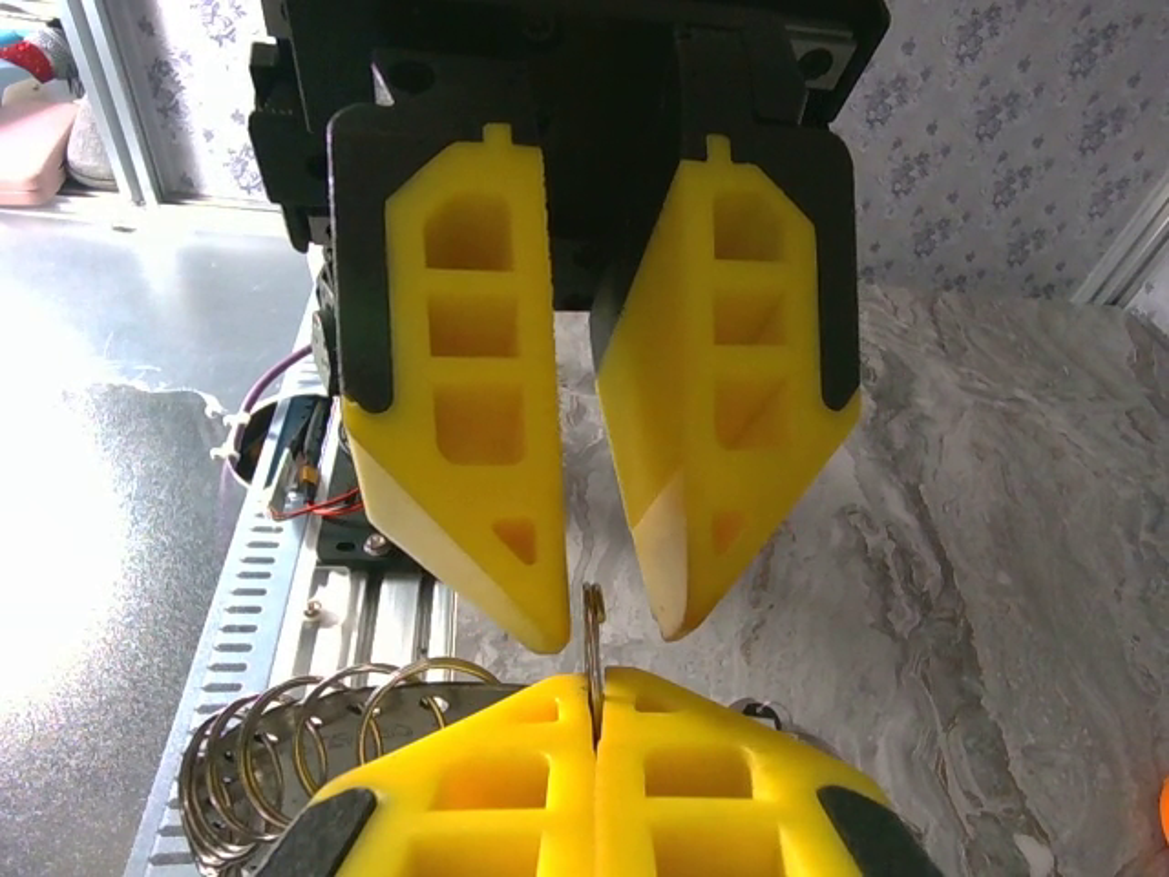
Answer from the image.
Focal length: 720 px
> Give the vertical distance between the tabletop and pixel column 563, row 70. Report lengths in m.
around 0.326 m
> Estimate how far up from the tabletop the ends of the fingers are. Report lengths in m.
around 0.272 m
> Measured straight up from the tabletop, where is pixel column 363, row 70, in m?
around 0.324 m
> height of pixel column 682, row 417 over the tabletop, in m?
around 0.301 m
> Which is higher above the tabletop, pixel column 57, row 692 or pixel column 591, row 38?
pixel column 591, row 38
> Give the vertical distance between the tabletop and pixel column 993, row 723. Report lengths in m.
around 0.000 m
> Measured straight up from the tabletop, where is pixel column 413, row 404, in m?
around 0.302 m
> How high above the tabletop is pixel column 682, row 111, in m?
around 0.327 m
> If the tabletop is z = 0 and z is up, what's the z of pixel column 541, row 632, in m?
around 0.283 m
